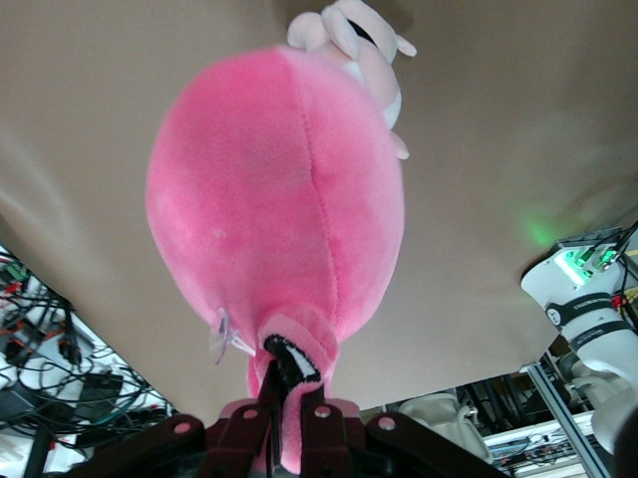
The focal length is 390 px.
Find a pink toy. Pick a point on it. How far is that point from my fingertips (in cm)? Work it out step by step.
Where the fingertips would meet: at (295, 380), depth ≈ 16.4 cm
Pink toy: at (275, 191), depth ≈ 15.1 cm
Ahead = object depth - fingertip depth = 15.1 - 16.4 = -1.3 cm
Right of the fingertips ≈ -0.7 cm
Down from the fingertips ≈ -7.9 cm
Straight-line distance = √(ahead² + right² + down²) = √((-1.3)² + (-0.7)² + (-7.9)²) = 8.0 cm
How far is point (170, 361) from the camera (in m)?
0.900
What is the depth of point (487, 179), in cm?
67.4
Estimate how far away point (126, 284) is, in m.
0.684
